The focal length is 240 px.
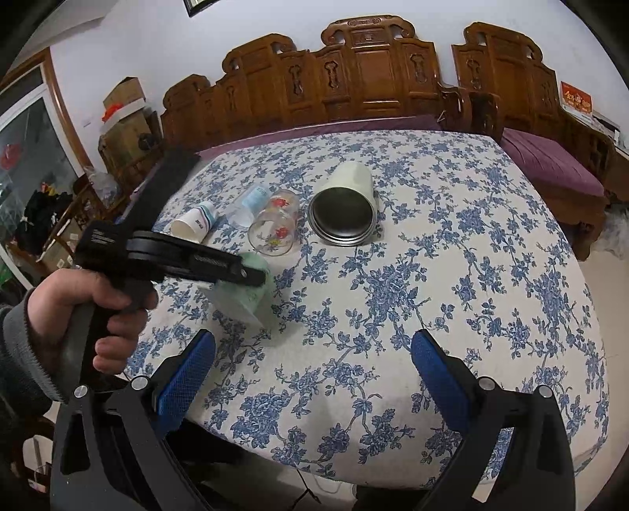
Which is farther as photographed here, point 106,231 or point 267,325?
point 267,325

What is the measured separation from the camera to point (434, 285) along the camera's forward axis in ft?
0.851

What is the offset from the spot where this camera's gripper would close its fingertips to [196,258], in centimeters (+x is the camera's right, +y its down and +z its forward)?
(-8.1, -4.1, 2.2)

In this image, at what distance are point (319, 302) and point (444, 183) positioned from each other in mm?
331

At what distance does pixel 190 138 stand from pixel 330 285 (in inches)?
76.65

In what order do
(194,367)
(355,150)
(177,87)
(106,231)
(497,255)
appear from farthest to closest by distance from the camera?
(177,87) → (355,150) → (497,255) → (106,231) → (194,367)

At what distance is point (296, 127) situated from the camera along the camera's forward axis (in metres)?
1.278

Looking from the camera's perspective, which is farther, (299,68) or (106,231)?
(299,68)

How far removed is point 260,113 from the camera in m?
1.319

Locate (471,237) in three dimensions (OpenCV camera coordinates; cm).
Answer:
(22.5, -3.9, 29.2)

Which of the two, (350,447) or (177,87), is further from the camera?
(177,87)

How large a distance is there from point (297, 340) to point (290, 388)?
0.054 meters

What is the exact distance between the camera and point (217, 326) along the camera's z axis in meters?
0.292

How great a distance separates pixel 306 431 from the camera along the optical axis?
185 millimetres

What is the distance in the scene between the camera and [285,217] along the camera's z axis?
1.089 feet

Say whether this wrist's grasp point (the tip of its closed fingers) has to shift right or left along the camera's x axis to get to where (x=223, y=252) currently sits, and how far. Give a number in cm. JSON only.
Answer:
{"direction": "left", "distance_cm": 6.6}

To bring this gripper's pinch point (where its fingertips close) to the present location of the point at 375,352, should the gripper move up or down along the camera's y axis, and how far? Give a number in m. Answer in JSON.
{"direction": "down", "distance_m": 0.051}

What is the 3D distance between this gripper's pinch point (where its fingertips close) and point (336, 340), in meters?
0.126

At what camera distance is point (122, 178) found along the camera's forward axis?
1395 mm

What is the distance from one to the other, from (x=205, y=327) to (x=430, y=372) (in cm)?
28.6

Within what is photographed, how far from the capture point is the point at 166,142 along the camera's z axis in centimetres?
165.2

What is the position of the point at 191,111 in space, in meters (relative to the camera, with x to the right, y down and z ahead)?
(-0.943, -1.190, 1.423)

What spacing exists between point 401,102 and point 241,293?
4.337ft

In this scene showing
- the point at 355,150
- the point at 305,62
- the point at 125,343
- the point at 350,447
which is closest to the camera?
the point at 125,343

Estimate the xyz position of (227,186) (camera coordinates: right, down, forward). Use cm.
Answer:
(-23.0, -21.1, 59.8)

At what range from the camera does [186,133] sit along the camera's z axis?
5.085 ft

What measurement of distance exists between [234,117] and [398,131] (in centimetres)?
126.3
